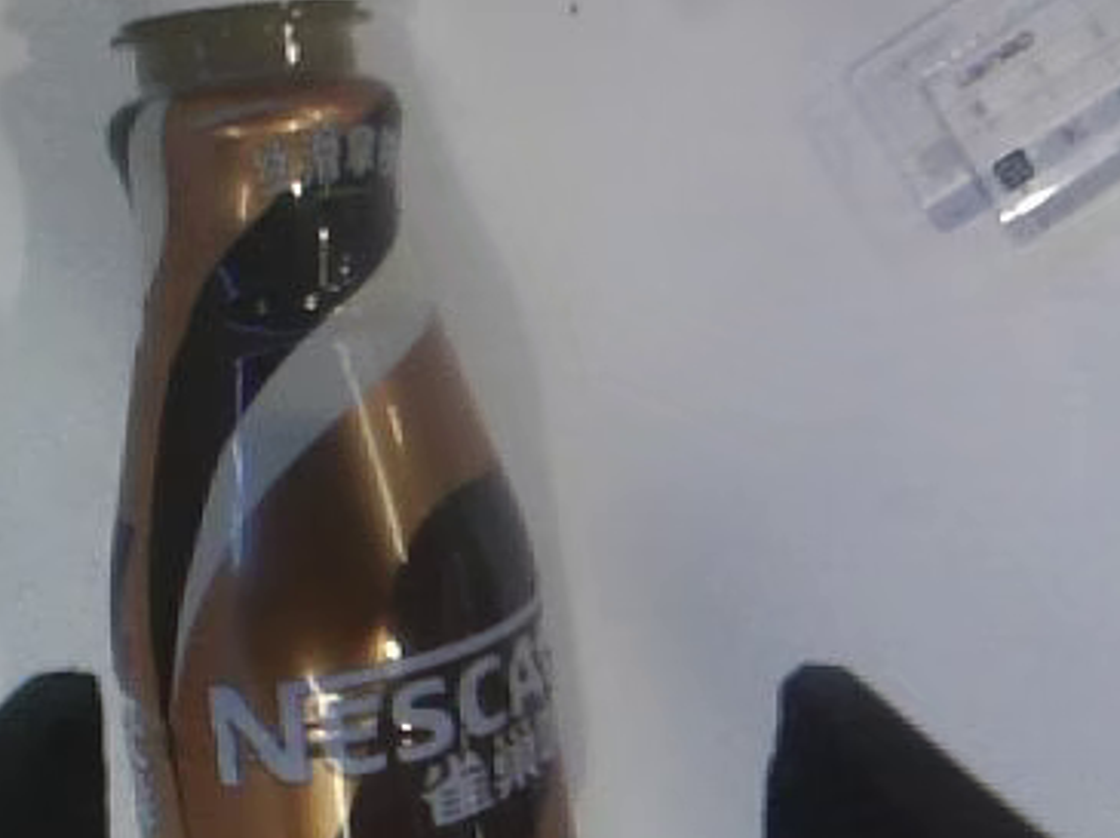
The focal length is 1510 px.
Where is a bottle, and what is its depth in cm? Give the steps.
Pixel: (326, 597)
Edge pixels: (119, 546), (510, 489)
Apparent size = sqrt((510 - 119)**2 + (546 - 489)**2) = 395 px
Actual size ~ 5.0 cm
Depth = focal length * actual size / apparent size = 1510 * 5.0 / 395 = 19.1 cm
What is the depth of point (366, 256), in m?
0.182
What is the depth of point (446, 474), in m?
0.184
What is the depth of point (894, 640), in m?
0.241
